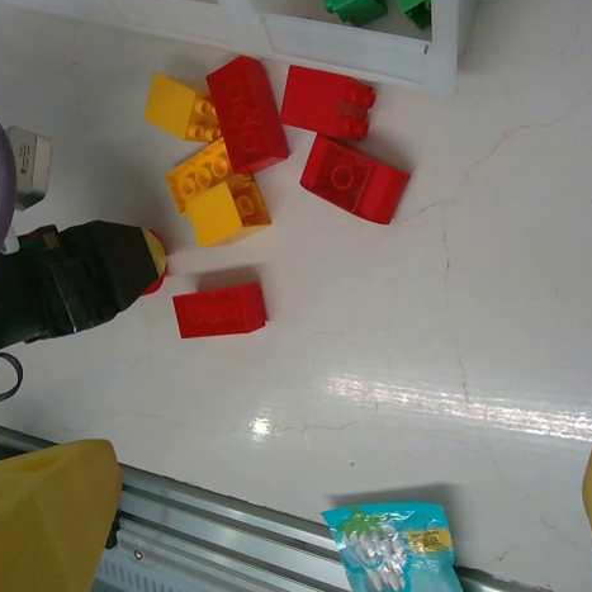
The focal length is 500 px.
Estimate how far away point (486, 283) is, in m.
0.276
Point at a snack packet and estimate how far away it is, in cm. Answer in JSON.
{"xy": [393, 546], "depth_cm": 31.8}
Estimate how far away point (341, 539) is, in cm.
34.2
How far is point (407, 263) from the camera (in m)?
0.296
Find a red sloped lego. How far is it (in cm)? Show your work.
Position in the image: (252, 132)
Edges: (232, 61), (263, 168)
Apparent size = √((263 − 232)² + (168 − 61)²) = 111 px
Physical size ≈ 6.7 cm
Distance = focal length × physical size / apparent size = 500 × 6.7 / 111 = 30.2 cm
